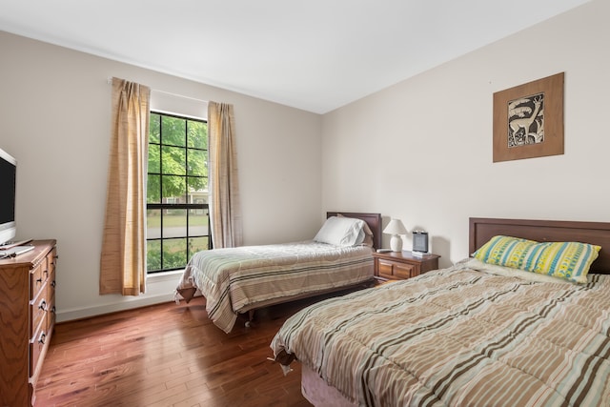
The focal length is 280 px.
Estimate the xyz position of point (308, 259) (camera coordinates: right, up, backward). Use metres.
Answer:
(0.04, -0.60, -2.93)

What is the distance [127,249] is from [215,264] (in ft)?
3.65

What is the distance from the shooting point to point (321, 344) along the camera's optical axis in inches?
47.4

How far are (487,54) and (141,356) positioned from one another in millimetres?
4067

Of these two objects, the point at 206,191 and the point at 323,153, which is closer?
the point at 206,191

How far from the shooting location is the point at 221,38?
2584 millimetres

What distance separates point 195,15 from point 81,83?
5.06ft

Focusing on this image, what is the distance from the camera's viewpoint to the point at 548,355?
3.14 ft

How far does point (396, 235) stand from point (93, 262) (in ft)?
10.8

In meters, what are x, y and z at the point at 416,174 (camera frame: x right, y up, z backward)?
(1.32, 0.34, -3.29)

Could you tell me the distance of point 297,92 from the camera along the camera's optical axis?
3861mm

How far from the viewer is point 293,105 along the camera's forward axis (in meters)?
4.34

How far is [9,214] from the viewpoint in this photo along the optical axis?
2156 mm

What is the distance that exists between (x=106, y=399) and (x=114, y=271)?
5.29 feet

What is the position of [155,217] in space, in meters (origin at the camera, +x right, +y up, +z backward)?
(-1.83, -0.18, -3.40)

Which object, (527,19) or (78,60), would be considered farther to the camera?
(78,60)

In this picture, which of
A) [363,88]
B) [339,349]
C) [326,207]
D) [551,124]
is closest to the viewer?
[339,349]

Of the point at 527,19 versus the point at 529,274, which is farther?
the point at 527,19

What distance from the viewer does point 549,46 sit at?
2295 mm

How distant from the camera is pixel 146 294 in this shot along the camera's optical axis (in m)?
3.21

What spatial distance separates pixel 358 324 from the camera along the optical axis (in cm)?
123

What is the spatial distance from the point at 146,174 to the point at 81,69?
1207mm

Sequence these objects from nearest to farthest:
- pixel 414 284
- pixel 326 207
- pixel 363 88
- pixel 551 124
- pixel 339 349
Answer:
1. pixel 339 349
2. pixel 414 284
3. pixel 551 124
4. pixel 363 88
5. pixel 326 207
